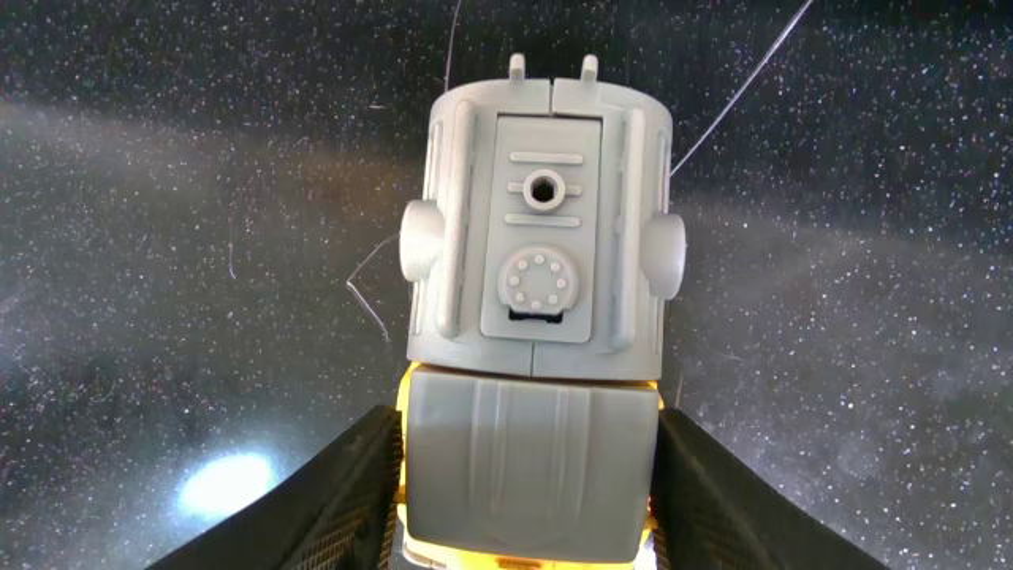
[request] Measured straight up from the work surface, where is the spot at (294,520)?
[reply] Its height is 9.2 cm.
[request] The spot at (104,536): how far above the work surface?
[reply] Its height is 0.0 cm.
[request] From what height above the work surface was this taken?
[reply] The camera is at 15.2 cm.
